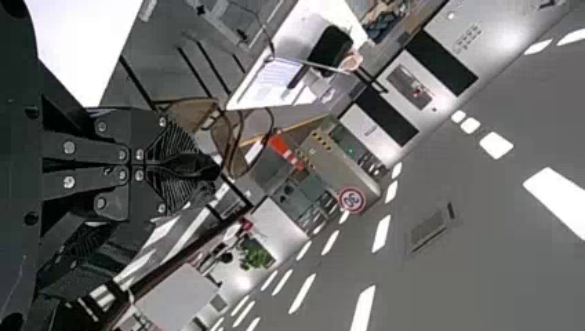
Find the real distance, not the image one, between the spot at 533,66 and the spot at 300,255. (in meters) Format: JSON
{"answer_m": 7.35}

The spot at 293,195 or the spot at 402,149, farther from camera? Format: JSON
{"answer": "spot at 293,195"}

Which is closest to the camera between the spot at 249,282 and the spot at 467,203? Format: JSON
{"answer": "spot at 467,203"}

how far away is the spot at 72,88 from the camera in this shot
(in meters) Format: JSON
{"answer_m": 0.50}

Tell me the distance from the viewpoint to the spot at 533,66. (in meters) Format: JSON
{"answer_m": 6.27}

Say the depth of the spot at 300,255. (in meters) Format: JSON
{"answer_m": 8.92}

